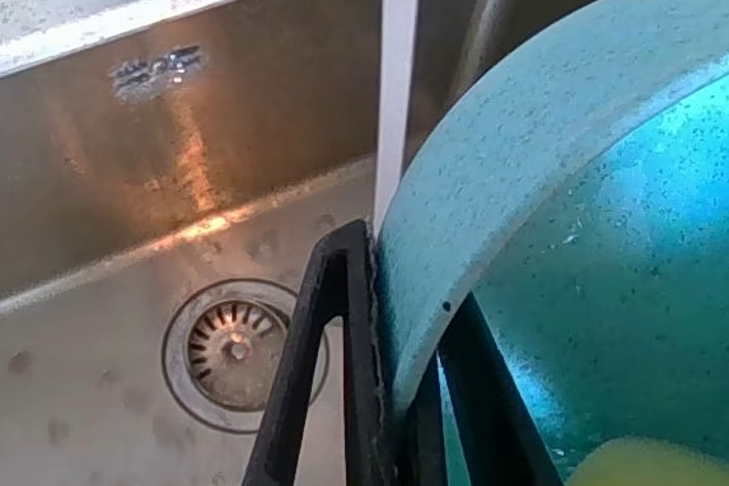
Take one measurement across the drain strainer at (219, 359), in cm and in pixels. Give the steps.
True span: about 10.7 cm
Opposite edges: (200, 420), (244, 280)
Span in the image = sqrt((244 - 200)^2 + (420 - 280)^2) = 147 px
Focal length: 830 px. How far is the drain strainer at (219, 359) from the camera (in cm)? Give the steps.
Distance = focal length * true span / span in the image = 830 * 10.7 / 147 = 60.4 cm
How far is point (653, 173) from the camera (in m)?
0.15
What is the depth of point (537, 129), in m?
0.10
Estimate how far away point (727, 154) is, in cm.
14.8
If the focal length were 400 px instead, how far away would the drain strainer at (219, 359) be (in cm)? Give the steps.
Distance = focal length * true span / span in the image = 400 * 10.7 / 147 = 29.1 cm
